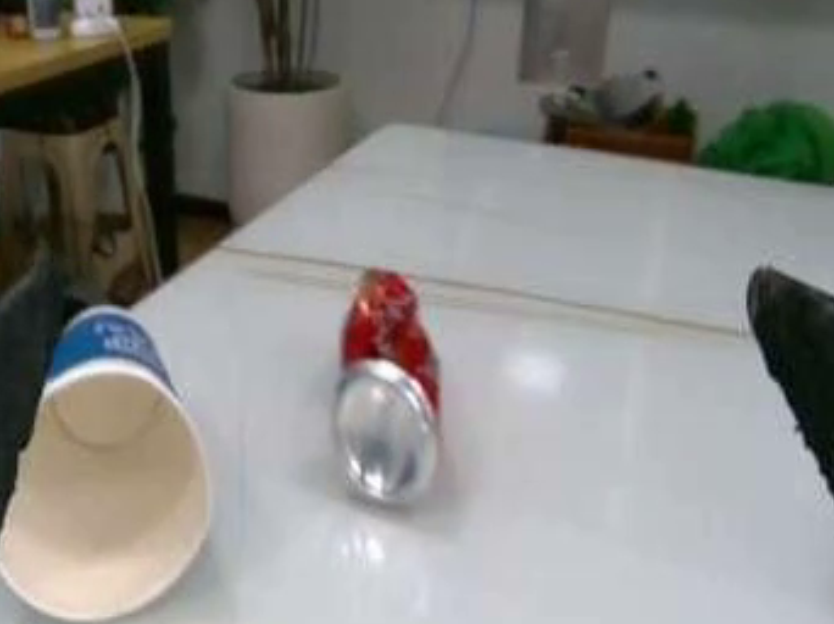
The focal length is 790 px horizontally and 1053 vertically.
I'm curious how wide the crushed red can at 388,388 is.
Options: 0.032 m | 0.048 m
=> 0.048 m
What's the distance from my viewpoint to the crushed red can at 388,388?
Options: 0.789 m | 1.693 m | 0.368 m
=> 0.368 m
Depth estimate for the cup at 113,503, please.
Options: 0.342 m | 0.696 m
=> 0.342 m
